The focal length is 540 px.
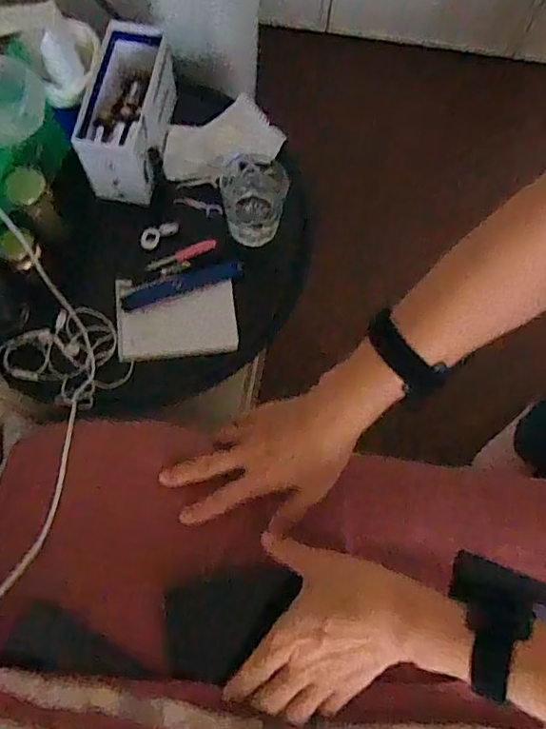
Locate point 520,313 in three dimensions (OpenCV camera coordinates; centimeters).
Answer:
(16.8, -3.5, 36.5)

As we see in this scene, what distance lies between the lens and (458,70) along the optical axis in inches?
59.86

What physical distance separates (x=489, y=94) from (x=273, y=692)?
168.4cm

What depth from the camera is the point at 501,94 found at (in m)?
1.558

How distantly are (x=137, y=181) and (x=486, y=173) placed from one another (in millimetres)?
1475

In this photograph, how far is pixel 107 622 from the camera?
1.452ft

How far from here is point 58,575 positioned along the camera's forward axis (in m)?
0.448

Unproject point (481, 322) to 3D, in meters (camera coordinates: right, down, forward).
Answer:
(0.141, -0.029, 0.365)

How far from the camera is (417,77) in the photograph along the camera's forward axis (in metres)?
1.546

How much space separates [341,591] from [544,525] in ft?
0.756

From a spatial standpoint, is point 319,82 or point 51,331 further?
point 319,82

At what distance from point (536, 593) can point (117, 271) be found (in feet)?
2.119

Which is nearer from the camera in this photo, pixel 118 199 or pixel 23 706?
pixel 23 706

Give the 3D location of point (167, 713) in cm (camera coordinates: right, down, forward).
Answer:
(-7.8, 25.8, 39.8)

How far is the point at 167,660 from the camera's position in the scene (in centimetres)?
43.4

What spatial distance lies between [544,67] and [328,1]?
2.131 feet

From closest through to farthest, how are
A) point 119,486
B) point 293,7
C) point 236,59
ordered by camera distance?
1. point 119,486
2. point 236,59
3. point 293,7

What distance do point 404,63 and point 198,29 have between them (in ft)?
2.952

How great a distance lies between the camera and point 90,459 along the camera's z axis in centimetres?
50.1

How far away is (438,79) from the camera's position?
154.6cm

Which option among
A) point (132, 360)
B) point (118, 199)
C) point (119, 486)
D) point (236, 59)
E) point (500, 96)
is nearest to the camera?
point (119, 486)

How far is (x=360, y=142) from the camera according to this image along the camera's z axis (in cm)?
182.8

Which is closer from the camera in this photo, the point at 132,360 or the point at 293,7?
the point at 132,360
